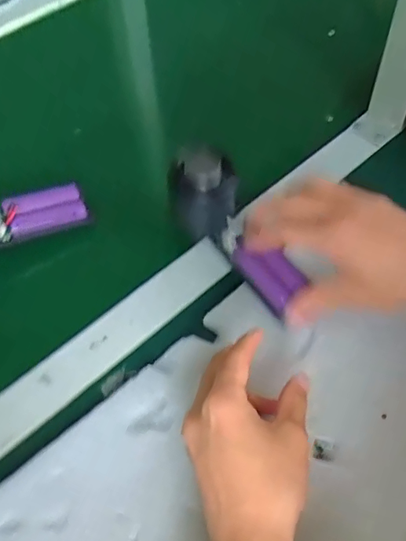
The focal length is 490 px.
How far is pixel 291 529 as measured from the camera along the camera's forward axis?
23.2cm

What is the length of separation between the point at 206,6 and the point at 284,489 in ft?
2.72

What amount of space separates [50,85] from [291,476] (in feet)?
2.34

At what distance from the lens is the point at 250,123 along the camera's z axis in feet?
3.51

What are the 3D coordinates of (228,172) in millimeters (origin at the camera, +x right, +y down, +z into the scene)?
(23, -73, 436)

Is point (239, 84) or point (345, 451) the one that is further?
point (239, 84)

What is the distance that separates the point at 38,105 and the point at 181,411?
60.5 cm

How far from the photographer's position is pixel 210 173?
0.42m

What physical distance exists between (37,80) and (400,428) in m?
0.69

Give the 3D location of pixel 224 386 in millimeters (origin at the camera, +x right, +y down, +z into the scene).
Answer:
(13, 70, 280)

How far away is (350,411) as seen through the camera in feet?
1.10

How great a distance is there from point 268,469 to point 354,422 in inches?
4.32

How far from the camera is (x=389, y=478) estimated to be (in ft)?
1.00

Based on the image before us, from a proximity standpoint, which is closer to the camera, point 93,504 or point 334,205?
point 93,504

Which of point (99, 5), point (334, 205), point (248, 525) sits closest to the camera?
point (248, 525)

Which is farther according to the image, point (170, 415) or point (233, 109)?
point (233, 109)

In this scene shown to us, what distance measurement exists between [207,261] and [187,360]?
9.0 cm

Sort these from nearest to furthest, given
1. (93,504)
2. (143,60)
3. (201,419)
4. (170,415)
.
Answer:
(201,419) < (93,504) < (170,415) < (143,60)

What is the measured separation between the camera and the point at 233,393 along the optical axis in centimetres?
27.6

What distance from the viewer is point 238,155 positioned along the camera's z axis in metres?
1.14

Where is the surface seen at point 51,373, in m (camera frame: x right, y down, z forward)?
(-0.115, 0.082, 0.373)

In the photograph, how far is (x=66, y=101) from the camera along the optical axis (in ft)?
2.68

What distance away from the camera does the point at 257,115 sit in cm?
104.4
